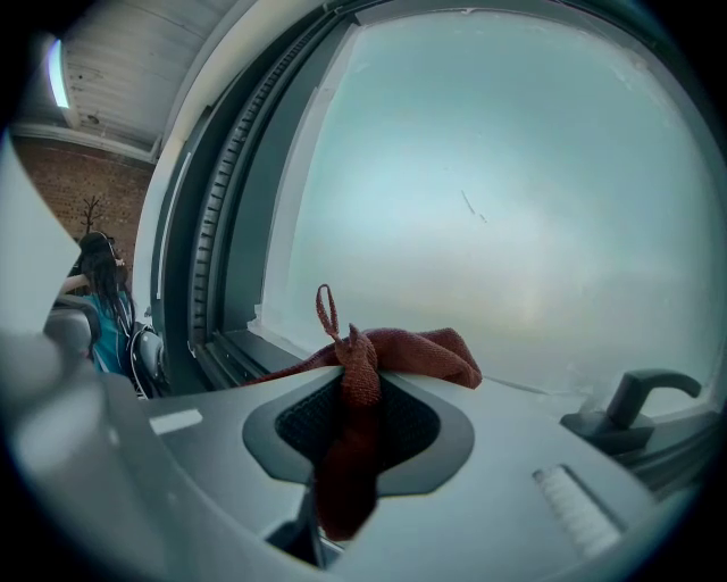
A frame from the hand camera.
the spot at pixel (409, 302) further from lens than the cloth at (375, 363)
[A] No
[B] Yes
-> B
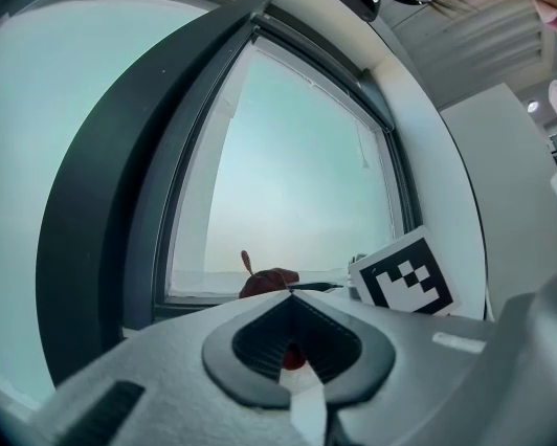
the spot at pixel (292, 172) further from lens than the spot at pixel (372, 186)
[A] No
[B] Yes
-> A
